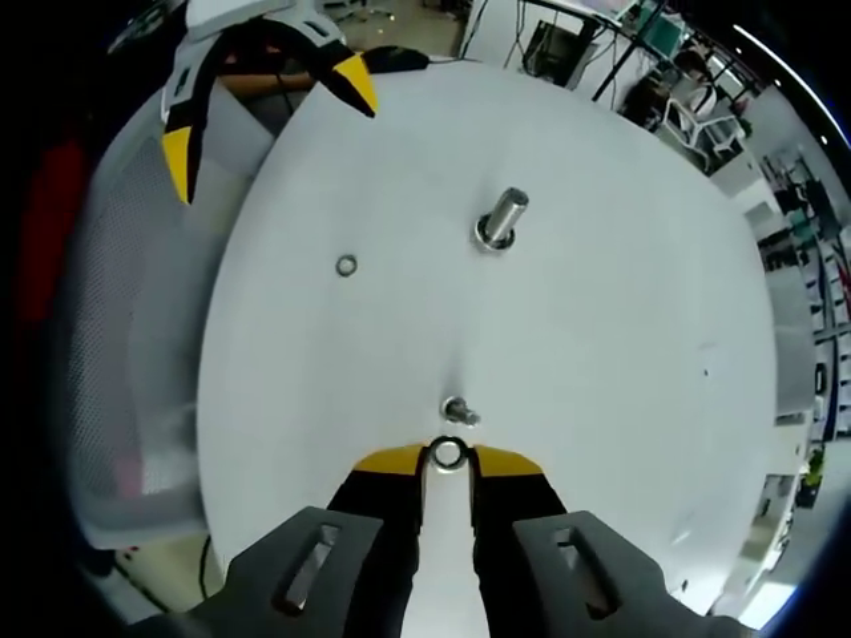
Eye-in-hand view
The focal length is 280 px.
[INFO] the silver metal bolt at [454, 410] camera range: 187 mm
